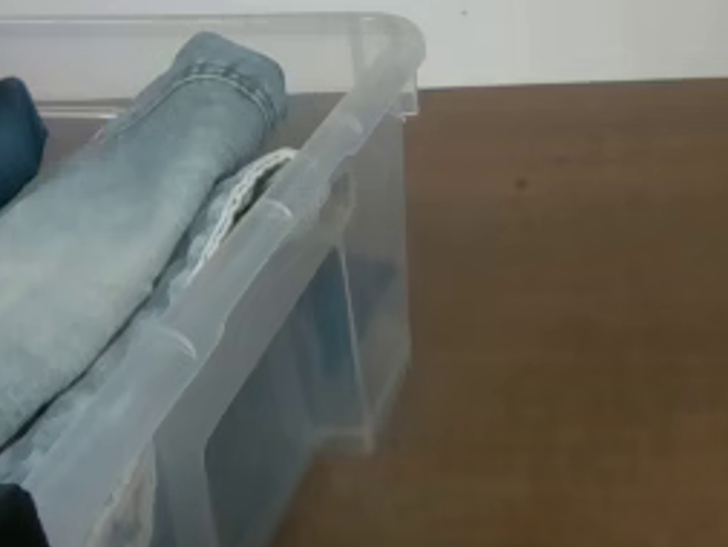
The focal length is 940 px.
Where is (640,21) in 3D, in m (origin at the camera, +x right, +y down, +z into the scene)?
(0.178, -0.162, 0.574)

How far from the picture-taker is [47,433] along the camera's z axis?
229mm

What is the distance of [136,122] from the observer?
328mm

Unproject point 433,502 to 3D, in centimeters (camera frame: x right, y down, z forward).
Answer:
(2.5, 7.8, 32.7)

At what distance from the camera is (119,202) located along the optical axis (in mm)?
295

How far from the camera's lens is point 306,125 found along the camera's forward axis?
317mm

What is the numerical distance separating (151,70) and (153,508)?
0.23m

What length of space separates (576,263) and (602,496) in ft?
0.46

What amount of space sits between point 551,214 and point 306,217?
0.25 m

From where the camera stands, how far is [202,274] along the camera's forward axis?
21.5cm

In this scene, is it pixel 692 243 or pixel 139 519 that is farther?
pixel 692 243

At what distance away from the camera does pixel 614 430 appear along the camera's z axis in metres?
0.34

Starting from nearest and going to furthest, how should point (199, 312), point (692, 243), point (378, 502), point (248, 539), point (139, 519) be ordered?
point (139, 519) < point (199, 312) < point (248, 539) < point (378, 502) < point (692, 243)

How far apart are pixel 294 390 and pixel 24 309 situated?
10.2cm

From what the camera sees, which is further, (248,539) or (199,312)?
(248,539)

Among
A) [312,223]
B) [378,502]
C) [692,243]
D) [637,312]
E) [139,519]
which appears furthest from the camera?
[692,243]

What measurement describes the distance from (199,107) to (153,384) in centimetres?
13.3

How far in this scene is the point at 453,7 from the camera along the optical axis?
59.6 centimetres

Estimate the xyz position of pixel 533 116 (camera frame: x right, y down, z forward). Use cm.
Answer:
(10.5, -9.7, 56.4)

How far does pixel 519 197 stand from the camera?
0.49 meters

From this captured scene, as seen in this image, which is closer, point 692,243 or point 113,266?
point 113,266

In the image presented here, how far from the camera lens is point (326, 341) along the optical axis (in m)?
0.33

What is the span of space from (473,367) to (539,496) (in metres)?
0.07
